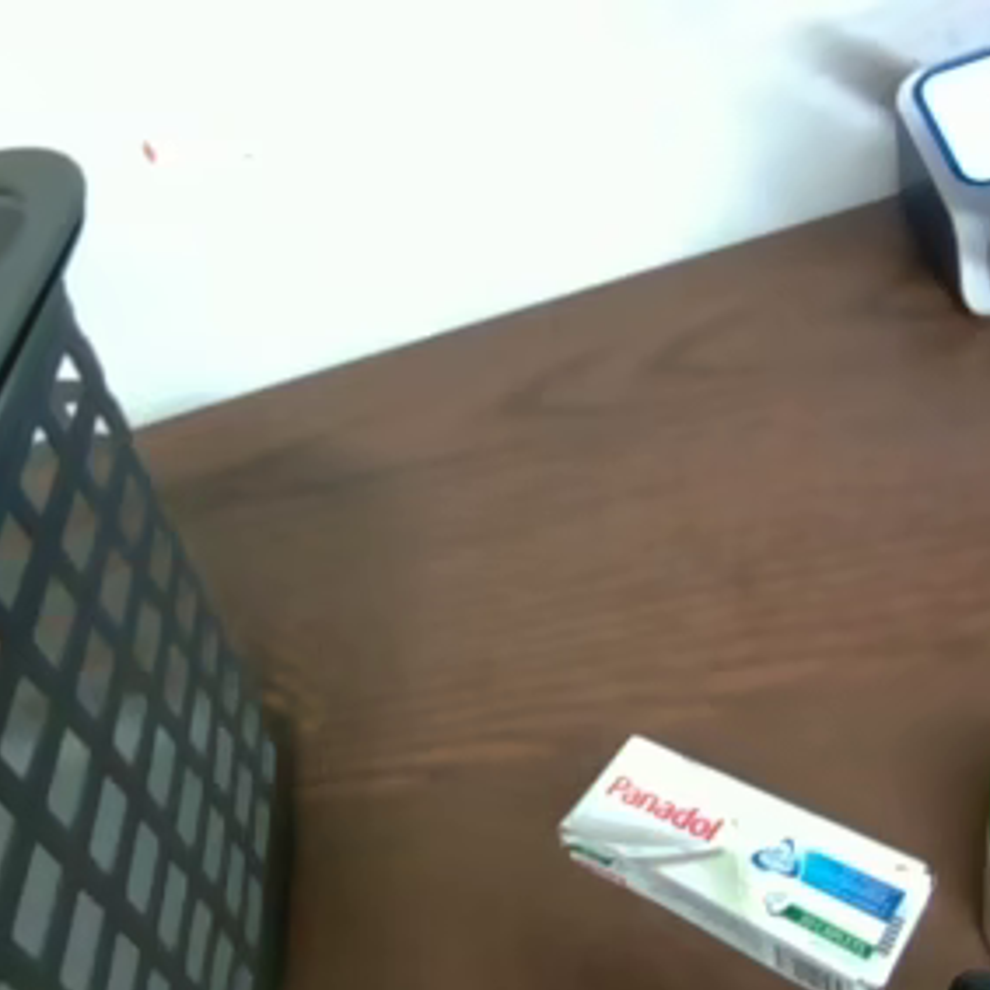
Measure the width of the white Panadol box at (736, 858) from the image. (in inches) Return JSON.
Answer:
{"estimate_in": 2.1}
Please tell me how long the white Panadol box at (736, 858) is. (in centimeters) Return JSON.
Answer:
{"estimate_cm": 12.1}
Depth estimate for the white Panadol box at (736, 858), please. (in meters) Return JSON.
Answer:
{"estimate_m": 0.394}
